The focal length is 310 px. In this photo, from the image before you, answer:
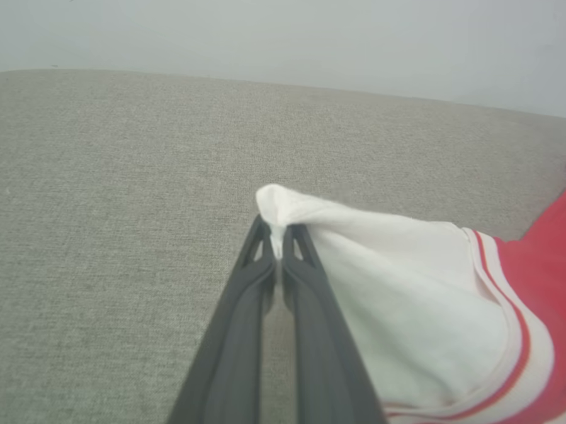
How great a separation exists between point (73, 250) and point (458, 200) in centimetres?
28.6

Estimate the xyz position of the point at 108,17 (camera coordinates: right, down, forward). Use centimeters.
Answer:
(-29.1, -32.5, 48.9)

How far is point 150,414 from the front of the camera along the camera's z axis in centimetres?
14.1

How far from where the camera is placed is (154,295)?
0.175 metres

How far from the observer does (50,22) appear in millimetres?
492

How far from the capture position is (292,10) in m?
0.489

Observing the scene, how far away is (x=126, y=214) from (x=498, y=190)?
0.309 metres

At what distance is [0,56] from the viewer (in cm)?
52.6

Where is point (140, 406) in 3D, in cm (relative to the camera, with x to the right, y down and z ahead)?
(-6.5, 8.9, 14.2)

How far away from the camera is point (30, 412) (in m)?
0.136

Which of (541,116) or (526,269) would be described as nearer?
(526,269)

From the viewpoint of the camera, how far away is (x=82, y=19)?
1.607 ft

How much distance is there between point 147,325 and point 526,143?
1.416ft

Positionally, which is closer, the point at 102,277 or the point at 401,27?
the point at 102,277

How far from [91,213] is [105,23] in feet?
1.515

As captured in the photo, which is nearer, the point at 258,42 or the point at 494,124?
the point at 494,124

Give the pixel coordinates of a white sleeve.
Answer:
[391,283]

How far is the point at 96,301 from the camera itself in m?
0.169
